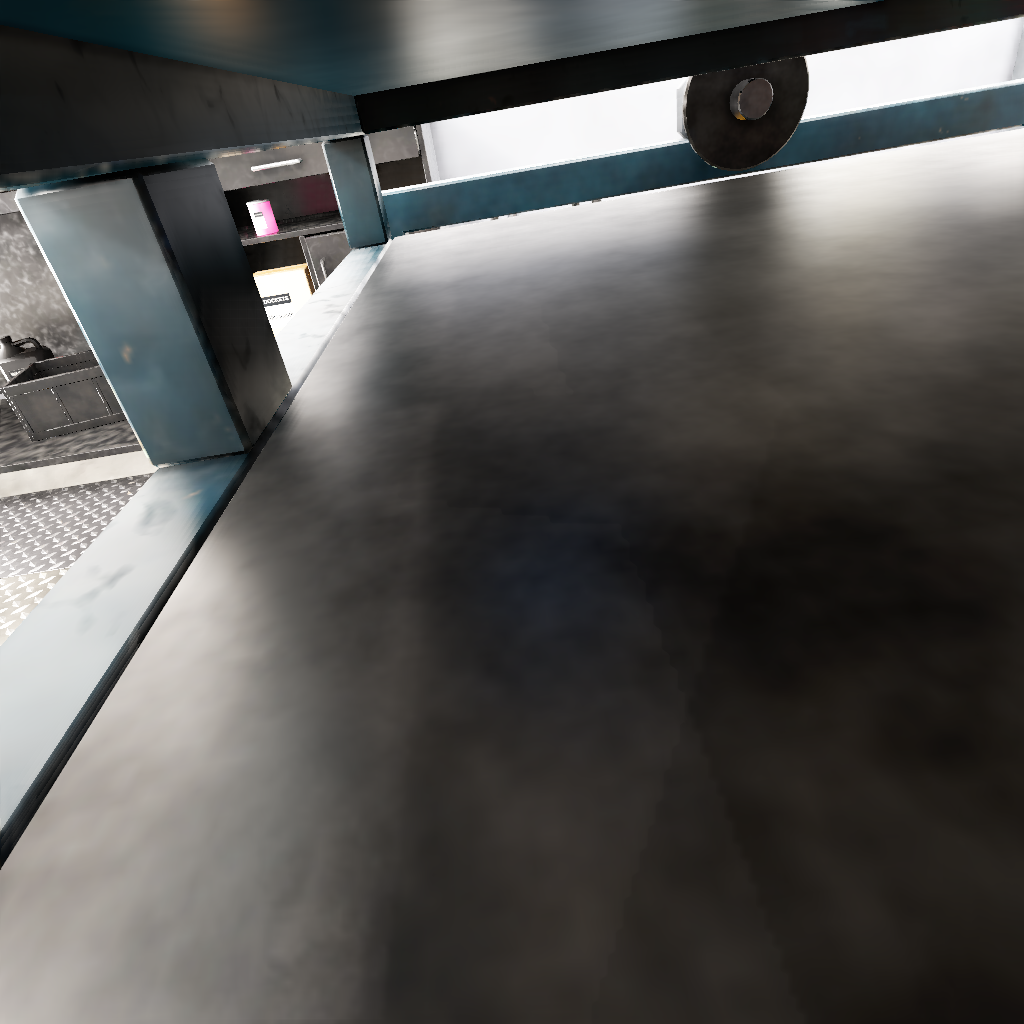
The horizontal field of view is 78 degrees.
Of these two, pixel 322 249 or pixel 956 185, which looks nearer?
pixel 956 185

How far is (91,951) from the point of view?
0.108 meters

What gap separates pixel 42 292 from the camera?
8.349 ft

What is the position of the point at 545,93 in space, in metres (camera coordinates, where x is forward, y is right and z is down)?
(0.727, 0.038, -0.479)

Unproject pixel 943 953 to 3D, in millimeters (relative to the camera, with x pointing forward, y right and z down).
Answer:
(90, 61, 63)

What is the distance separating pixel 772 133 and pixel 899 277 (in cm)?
60.6

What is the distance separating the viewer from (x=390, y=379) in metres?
0.335

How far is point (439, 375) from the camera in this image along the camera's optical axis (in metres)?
0.329

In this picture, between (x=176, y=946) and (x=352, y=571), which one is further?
(x=352, y=571)

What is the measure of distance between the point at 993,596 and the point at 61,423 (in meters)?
2.688

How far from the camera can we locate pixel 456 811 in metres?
0.120

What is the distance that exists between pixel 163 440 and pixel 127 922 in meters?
0.228

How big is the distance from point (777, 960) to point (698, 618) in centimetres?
7.3

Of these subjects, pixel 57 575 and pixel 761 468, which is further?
pixel 57 575

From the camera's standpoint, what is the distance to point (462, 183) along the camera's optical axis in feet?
2.913

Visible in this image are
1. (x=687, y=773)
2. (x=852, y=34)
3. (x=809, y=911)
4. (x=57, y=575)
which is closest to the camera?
(x=809, y=911)

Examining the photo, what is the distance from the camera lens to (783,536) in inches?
6.87

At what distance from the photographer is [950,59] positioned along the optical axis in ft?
7.672

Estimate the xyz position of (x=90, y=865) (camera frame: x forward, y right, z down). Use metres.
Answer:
(0.122, -0.081, 0.068)

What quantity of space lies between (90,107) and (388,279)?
361 mm

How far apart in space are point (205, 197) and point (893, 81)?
2977 millimetres

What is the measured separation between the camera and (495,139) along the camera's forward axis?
7.834 feet

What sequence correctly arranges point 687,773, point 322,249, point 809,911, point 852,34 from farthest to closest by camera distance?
1. point 322,249
2. point 852,34
3. point 687,773
4. point 809,911
